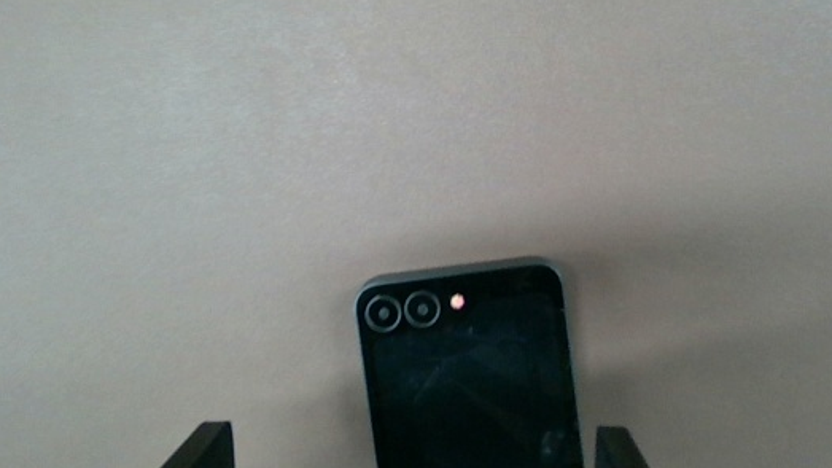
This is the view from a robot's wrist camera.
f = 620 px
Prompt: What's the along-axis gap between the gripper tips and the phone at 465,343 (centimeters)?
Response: 5.0

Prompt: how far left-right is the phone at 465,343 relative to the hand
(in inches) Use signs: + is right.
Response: 0.5

